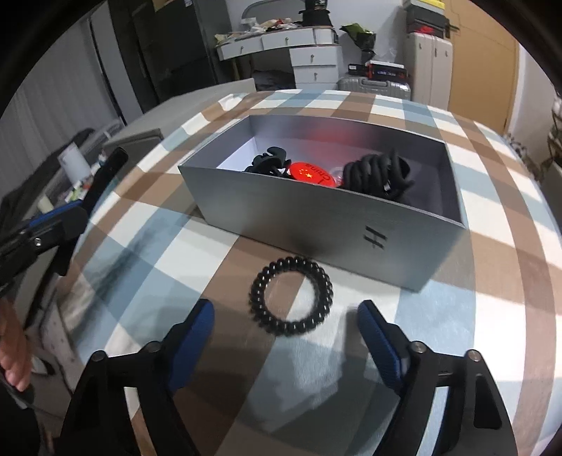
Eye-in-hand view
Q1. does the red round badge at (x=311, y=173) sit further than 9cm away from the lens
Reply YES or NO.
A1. YES

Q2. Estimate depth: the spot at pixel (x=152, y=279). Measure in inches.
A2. 6.2in

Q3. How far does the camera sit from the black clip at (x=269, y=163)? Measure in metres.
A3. 0.165m

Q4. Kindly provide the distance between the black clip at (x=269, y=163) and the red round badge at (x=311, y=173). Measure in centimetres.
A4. 3.6cm

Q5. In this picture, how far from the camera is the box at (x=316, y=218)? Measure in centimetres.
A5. 11.3cm

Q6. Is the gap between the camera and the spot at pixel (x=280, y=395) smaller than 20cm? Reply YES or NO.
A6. YES

